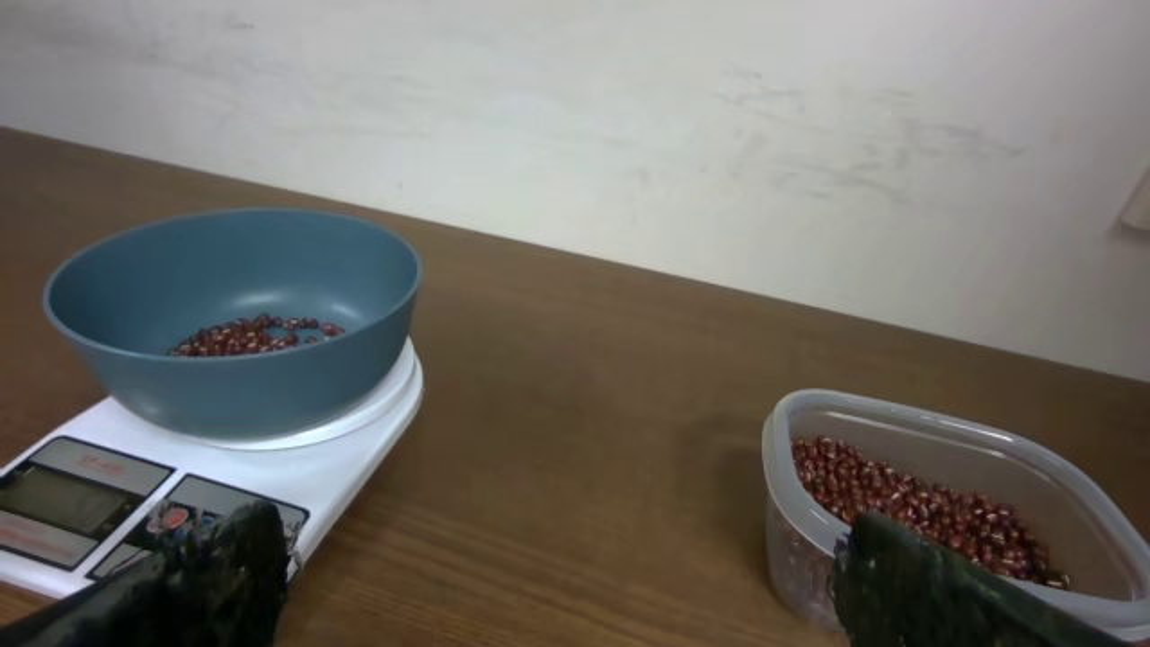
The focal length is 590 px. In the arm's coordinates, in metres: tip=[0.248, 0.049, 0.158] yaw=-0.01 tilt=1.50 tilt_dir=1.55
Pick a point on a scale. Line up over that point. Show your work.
Scale: at (117, 477)
Where the gripper would land: below the picture
Gap right in the picture ≈ -0.200 m
Gap up in the picture ≈ 0.137 m
Picture right, in the arm's axes = (cos(yaw), sin(yaw)) = (cos(-0.01), sin(-0.01)) = (1.000, -0.010)
Picture up, in the arm's axes = (-sin(yaw), cos(yaw)) = (0.010, 1.000)
Move = gap right × picture right + gap up × picture up = -0.200 × (1.000, -0.010) + 0.137 × (0.010, 1.000) = (-0.199, 0.139) m
Target = tip + move = (0.248, 0.049) + (-0.199, 0.139) = (0.049, 0.188) m
Distance to move = √((-0.199)² + 0.139²) = 0.243 m
Lined up before the move (within 0.02 m)? 0.243 ≥ 0.02, so no
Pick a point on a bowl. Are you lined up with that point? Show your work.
Bowl: at (189, 272)
Where the gripper would land: below the picture
Gap right in the picture ≈ -0.219 m
Gap up in the picture ≈ 0.249 m
Picture right, in the arm's axes = (cos(yaw), sin(yaw)) = (cos(-0.01), sin(-0.01)) = (1.000, -0.010)
Picture up, in the arm's axes = (-sin(yaw), cos(yaw)) = (0.010, 1.000)
Move = gap right × picture right + gap up × picture up = -0.219 × (1.000, -0.010) + 0.249 × (0.010, 1.000) = (-0.217, 0.251) m
Target = tip + move = (0.248, 0.049) + (-0.217, 0.251) = (0.031, 0.300) m
Distance to move = √((-0.217)² + 0.251²) = 0.332 m
Lined up (within 0.02 m)? 0.332 ≥ 0.02, so no
